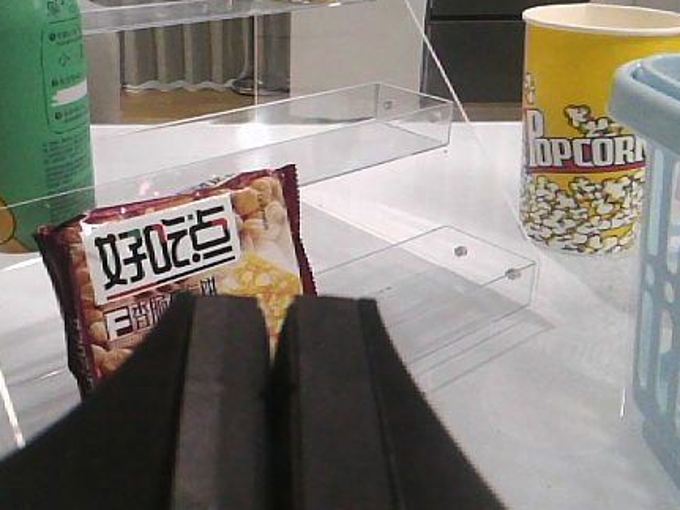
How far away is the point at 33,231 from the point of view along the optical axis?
13.94 inches

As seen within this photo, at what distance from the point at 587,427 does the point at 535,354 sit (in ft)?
0.23

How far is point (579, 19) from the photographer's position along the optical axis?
0.61m

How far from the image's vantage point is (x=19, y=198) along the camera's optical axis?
0.35 metres

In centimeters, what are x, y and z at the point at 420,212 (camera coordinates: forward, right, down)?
(69.0, 7.1, -3.8)

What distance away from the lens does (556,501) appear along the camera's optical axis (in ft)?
1.25

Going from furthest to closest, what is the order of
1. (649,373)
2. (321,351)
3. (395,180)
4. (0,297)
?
(395,180)
(0,297)
(649,373)
(321,351)

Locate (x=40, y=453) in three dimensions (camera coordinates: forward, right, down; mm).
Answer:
(74, -28, 19)

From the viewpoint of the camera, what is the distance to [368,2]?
1.928ft

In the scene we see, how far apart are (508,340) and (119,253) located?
0.27 meters

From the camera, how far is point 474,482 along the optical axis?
0.08m

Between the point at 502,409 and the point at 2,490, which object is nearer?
the point at 2,490

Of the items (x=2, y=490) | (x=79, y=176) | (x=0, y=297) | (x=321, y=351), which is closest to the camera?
(x=2, y=490)

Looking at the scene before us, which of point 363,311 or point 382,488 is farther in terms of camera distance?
point 363,311

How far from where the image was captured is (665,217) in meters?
0.37

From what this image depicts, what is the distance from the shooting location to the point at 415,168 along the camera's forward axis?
0.79m

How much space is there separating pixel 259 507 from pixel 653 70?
33.0cm

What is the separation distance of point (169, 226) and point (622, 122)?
0.684ft

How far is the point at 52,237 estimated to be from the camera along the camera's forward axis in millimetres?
333

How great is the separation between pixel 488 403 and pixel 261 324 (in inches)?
14.04

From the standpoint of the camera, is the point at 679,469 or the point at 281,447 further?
the point at 679,469

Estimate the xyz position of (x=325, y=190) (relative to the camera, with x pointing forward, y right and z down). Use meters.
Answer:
(0.732, -0.013, -0.061)

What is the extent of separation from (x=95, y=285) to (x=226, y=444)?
27.4cm
